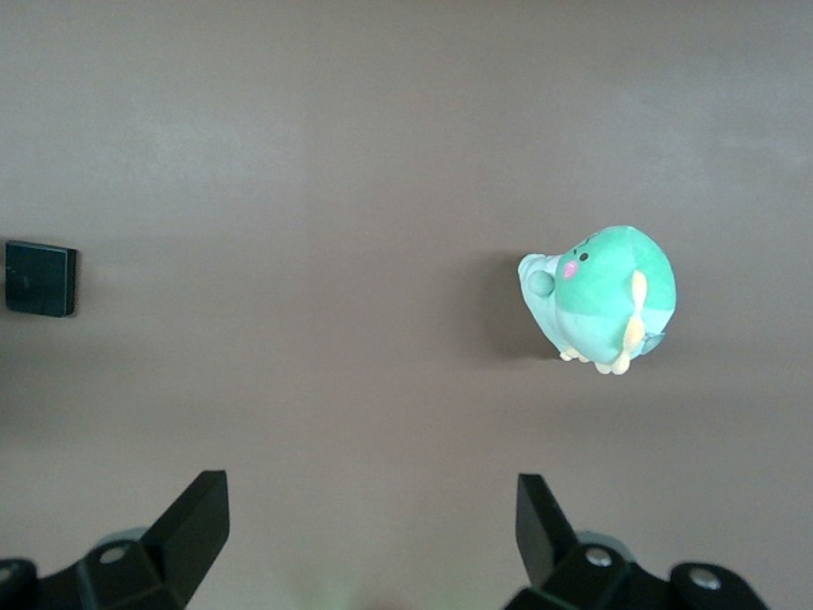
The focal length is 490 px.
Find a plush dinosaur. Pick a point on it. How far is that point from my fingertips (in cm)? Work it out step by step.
Where the fingertips would meet: at (377, 486), depth ≈ 16.4 cm
Plush dinosaur: at (602, 298), depth ≈ 42.1 cm
Ahead = object depth - fingertip depth = 42.1 - 16.4 = 25.7 cm
Right of the fingertips ≈ 17.6 cm
Down from the fingertips ≈ -6.7 cm
Distance = √(ahead² + right² + down²) = √(25.7² + 17.6² + (-6.7)²) = 31.9 cm
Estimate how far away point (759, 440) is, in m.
0.62
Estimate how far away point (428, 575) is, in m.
0.66
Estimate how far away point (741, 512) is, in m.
0.64
